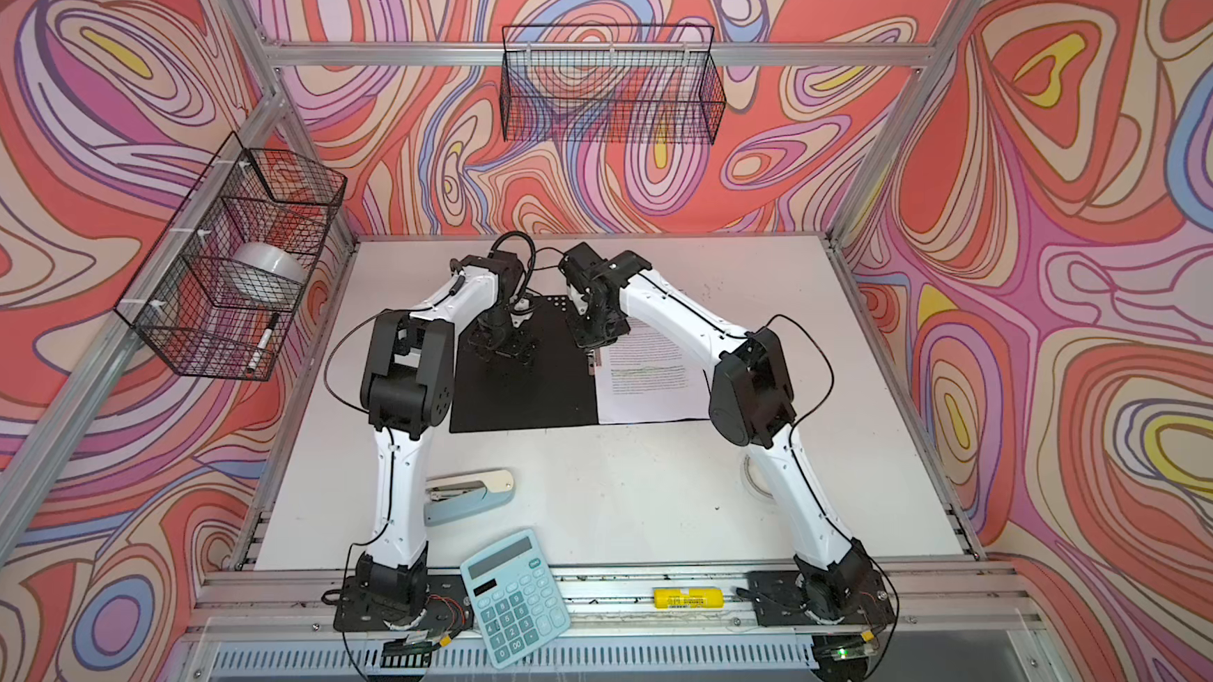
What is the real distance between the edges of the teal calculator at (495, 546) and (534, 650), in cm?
14.1
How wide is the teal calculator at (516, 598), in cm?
11.7
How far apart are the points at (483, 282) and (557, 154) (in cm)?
48.5
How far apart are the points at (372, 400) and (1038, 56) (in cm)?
102.5
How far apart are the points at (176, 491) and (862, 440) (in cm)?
110.4
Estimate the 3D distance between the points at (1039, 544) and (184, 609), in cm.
122.7
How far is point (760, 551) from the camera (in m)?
0.807
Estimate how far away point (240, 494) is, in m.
0.855
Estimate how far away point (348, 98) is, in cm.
100.1
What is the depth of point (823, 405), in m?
0.609
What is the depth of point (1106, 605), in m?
0.643
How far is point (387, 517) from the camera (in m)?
0.622
